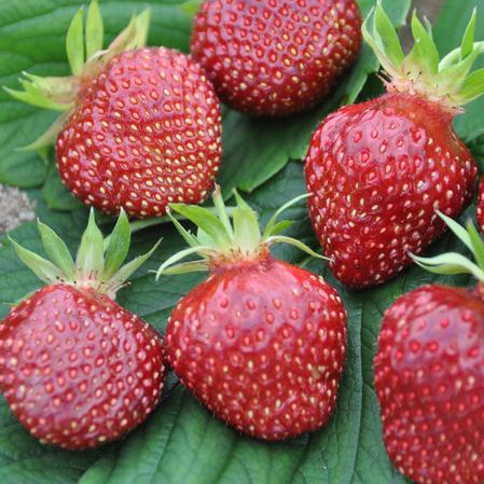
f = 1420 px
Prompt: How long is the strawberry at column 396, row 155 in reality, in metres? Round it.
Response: 0.05 m end to end.

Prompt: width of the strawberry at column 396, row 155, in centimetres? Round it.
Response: Looks like 3 cm.

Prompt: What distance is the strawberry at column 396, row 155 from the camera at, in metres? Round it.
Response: It's 0.24 m away.

